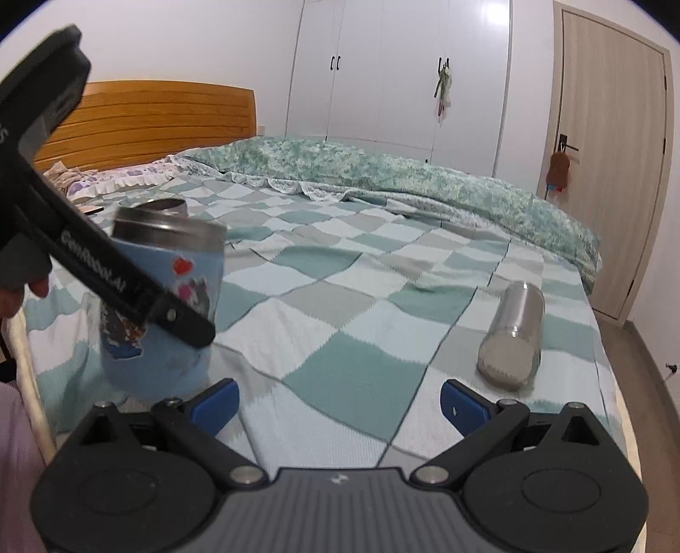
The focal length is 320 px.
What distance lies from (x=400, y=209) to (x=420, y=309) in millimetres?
563

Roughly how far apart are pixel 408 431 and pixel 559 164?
2.048 metres

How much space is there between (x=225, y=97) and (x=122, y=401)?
2235mm

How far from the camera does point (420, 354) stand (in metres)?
0.315

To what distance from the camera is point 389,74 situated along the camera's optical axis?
1809 mm

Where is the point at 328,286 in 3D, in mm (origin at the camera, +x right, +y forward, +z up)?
(-19, 436, 27)

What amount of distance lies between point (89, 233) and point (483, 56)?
2.339 metres

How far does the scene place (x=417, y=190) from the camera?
0.911 m

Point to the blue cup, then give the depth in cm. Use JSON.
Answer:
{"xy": [168, 364], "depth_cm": 14.6}

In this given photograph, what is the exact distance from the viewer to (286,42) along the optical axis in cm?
194.3

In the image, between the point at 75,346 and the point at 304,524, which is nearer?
the point at 304,524

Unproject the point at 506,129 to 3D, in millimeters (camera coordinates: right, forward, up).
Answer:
(1056, 1594, 1131)

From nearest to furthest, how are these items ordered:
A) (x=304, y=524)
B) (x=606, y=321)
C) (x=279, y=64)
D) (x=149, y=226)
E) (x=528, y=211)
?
(x=304, y=524), (x=149, y=226), (x=528, y=211), (x=606, y=321), (x=279, y=64)

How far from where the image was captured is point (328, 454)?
0.197 meters

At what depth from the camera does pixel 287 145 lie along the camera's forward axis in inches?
51.07

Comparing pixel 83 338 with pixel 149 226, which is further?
pixel 83 338

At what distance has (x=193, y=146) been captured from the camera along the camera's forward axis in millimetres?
1658

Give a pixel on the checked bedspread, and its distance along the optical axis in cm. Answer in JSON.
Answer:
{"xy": [353, 323], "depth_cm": 35.2}

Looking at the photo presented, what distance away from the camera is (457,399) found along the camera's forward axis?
11.6cm
